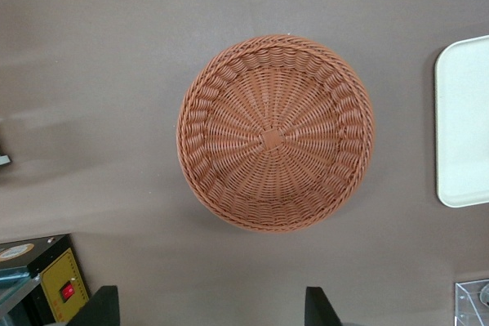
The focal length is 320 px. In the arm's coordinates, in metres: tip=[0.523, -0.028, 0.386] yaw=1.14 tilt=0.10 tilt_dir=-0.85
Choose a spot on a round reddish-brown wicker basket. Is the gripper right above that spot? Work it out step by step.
Round reddish-brown wicker basket: at (274, 132)
Spot straight below the gripper: (239, 162)
Error right in the image ≈ 0.058 m
Error up in the image ≈ 0.049 m
Image right, in the arm's axes = (cos(yaw), sin(yaw)) = (cos(1.14), sin(1.14)) = (0.418, 0.909)
Image up, in the arm's axes = (-sin(yaw), cos(yaw)) = (-0.909, 0.418)
Move = error right * image right + error up * image up = 0.058 * (0.418, 0.909) + 0.049 * (-0.909, 0.418) = (-0.020, 0.073) m
New position = tip + move = (0.523, -0.028) + (-0.020, 0.073) = (0.503, 0.045) m
Length of the move = sqrt((-0.020)^2 + 0.073^2) = 0.076 m
Lined up (within 0.02 m)? 0.076 >= 0.02, so no
